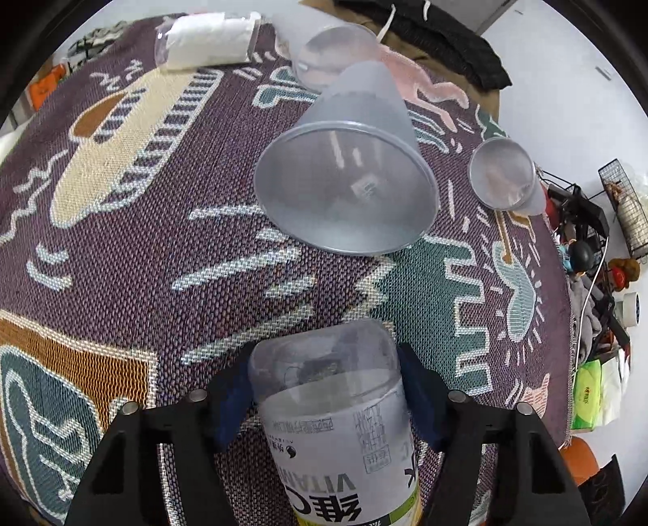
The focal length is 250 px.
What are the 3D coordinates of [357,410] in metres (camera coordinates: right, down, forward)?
(0.010, 0.042, 0.073)

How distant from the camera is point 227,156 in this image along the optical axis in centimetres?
14.8

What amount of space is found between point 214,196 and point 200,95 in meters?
0.12

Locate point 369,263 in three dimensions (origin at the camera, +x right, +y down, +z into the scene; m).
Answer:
(0.028, -0.012, 0.161)

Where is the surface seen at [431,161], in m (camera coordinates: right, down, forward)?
(0.113, -0.128, 0.228)

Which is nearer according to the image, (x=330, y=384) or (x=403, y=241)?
(x=330, y=384)

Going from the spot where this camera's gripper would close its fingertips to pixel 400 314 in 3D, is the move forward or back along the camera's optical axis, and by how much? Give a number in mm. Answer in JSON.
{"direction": "forward", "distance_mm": 29}

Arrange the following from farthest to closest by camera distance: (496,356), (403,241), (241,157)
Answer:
(496,356) → (241,157) → (403,241)

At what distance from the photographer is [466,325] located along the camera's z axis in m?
0.18

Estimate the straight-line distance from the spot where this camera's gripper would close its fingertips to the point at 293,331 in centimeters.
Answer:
1.9

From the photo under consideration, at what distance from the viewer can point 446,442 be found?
0.198ft

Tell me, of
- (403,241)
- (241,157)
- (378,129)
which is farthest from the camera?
(241,157)

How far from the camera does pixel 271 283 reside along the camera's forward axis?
13.6 cm

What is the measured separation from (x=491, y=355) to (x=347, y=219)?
0.600 ft

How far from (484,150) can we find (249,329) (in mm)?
302

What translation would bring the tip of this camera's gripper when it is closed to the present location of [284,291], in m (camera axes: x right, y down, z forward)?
(-0.023, -0.029, 0.007)

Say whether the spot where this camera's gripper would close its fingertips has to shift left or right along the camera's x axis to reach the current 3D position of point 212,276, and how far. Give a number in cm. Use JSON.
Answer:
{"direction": "left", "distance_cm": 6.2}

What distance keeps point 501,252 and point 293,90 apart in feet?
0.92

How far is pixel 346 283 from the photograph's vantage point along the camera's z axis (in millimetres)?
152

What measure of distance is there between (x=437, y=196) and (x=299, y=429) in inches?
4.13

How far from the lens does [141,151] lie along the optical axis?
125mm

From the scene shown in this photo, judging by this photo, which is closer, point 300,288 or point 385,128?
point 385,128

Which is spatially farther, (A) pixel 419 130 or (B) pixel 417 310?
(A) pixel 419 130

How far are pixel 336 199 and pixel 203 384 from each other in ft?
0.38

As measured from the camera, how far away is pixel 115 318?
9.9 centimetres

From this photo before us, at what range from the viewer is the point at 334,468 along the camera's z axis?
67 millimetres

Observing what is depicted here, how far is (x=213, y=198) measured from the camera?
0.14 m
